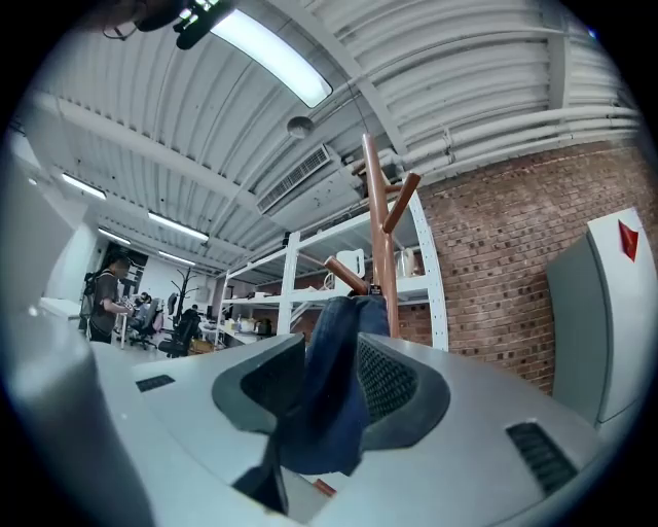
### Based on this photo, what's the distance between the spot at pixel [320, 127] and the rack pole at [377, 238], in meters? A rough figure will do.
about 1.5 metres

### Distance, the spot at pixel [372, 177] to the spot at pixel [400, 169], in meters? A rough figure will do.
about 1.3 metres

### I need to know: is the spot at pixel [266, 249] over 2.3 metres from the camera?
yes

### What's the z-distance of the spot at pixel [272, 146] from the camera, in meters? A rough figure will do.
about 1.3 metres

### Give me the depth of the spot at pixel [400, 169]. Give it in meters. A rough figure will do.
about 1.2 metres

